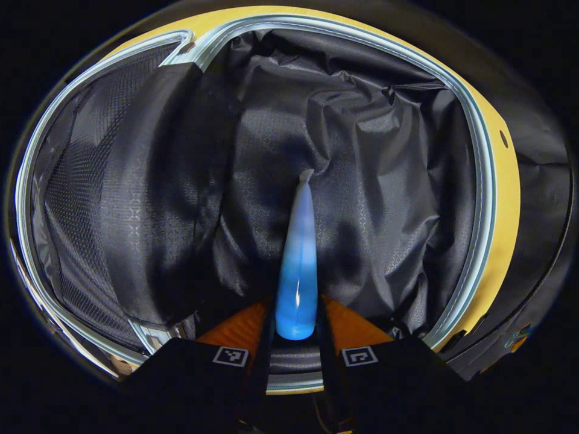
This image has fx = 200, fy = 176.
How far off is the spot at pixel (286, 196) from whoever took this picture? 0.152 metres
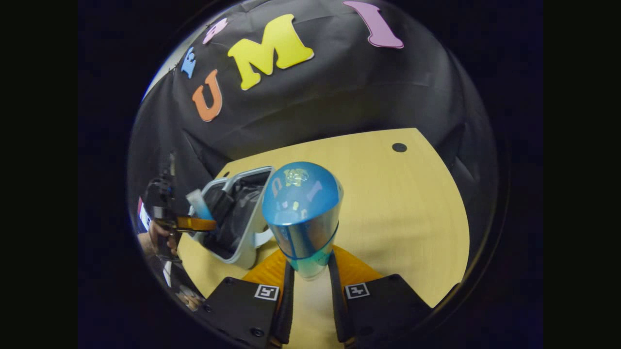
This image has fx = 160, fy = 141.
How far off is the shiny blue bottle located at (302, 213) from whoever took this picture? 0.063 metres
